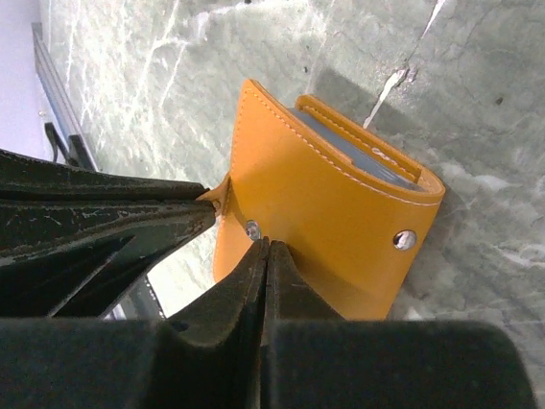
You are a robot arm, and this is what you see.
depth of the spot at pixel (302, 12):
15 centimetres
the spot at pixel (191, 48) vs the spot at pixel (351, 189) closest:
the spot at pixel (351, 189)
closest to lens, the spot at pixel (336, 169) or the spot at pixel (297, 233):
the spot at pixel (336, 169)
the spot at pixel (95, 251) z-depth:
13 centimetres
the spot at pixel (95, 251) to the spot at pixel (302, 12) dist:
11 centimetres
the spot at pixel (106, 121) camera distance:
39 centimetres
